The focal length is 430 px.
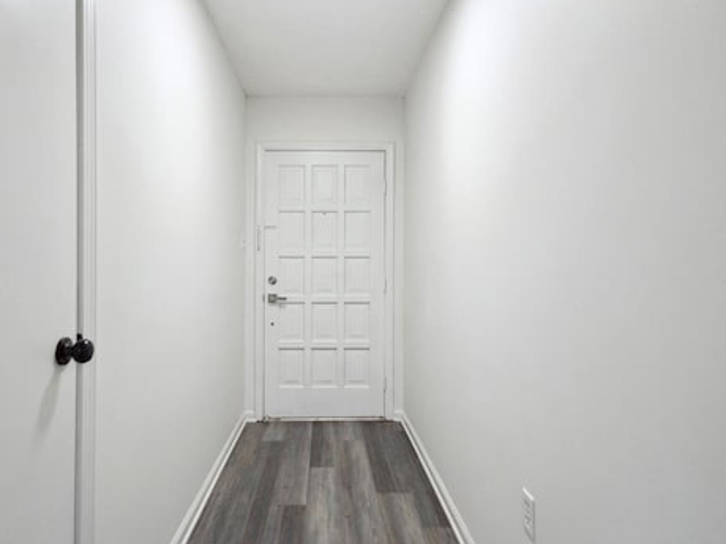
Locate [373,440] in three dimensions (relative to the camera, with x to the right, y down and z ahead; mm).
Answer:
(53, 1118, 2856)

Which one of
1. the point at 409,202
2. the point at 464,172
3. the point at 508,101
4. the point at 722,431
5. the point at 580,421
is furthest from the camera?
the point at 409,202

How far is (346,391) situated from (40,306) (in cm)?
262

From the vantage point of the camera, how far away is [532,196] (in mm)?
1278

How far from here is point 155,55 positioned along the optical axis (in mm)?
1425

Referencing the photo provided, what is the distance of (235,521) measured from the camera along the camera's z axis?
6.14 feet

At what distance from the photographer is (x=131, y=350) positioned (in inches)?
48.4

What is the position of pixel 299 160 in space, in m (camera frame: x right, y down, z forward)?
(-0.49, -0.84, 3.18)

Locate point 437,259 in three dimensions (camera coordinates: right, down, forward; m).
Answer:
(0.38, -0.07, 2.31)

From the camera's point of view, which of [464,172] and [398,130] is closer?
[464,172]

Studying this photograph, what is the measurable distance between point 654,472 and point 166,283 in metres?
1.48

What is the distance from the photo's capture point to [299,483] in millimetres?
2231

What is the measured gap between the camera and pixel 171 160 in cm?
159

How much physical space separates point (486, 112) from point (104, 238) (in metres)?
1.36

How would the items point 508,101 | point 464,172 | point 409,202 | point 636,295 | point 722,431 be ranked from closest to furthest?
point 722,431, point 636,295, point 508,101, point 464,172, point 409,202

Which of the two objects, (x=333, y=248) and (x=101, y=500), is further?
(x=333, y=248)

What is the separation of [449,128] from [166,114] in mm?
1284

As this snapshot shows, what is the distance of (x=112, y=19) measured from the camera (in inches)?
43.5

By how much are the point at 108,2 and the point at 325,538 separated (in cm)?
204

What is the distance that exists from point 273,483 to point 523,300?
1661mm

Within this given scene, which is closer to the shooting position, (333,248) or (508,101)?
(508,101)

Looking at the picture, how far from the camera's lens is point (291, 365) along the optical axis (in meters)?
3.19

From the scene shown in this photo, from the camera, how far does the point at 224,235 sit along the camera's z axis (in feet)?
8.19
